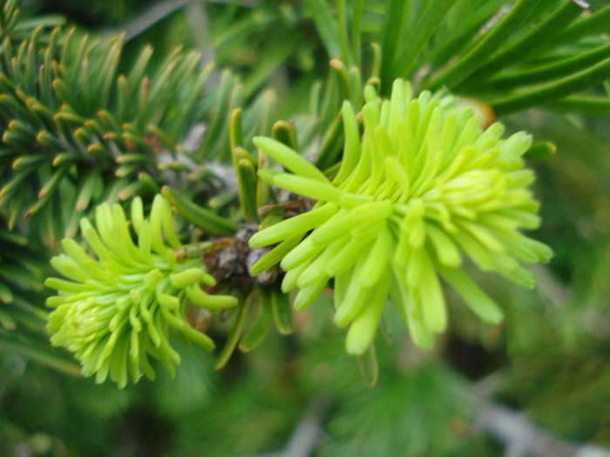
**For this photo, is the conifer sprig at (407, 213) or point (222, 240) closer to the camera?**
The nearer one is the conifer sprig at (407, 213).

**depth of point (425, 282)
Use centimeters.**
Point (425, 282) sits about 6.7 cm away.

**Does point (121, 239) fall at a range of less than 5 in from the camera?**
yes

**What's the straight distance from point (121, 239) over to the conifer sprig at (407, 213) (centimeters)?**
Looks like 4.7 cm.

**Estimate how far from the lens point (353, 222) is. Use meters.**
Roughly 0.067 m from the viewpoint.

